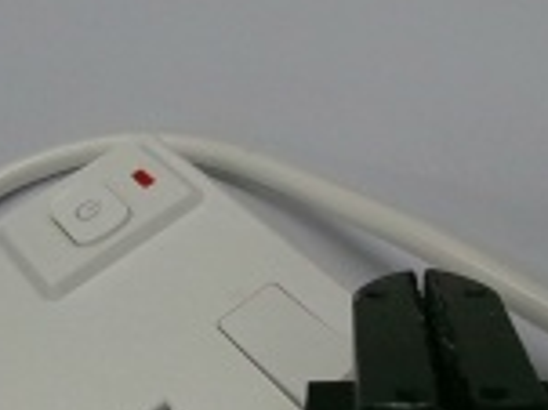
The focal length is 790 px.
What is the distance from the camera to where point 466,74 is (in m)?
0.22

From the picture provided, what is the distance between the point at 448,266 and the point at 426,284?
4.3cm

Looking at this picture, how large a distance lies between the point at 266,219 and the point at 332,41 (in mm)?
77

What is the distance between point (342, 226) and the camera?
0.19 metres

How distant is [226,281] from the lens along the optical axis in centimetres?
15.1

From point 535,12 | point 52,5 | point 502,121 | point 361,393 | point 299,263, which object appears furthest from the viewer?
point 52,5

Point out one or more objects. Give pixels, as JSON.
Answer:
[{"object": "white cable", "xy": [455, 263]}]

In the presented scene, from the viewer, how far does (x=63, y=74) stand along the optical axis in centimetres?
26.6

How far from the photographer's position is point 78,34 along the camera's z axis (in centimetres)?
28.3

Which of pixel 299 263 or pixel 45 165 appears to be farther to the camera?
pixel 45 165

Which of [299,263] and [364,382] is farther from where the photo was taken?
[299,263]

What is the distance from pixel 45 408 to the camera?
0.14m

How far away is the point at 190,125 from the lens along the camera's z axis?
0.765 feet

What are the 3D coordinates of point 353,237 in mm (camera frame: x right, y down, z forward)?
(19, 8, 187)

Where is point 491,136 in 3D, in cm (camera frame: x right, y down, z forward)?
(5.7, -1.8, 20.3)

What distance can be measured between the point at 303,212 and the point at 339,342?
6.6 cm

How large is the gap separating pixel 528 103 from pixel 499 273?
0.08m

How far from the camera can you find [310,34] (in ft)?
0.83
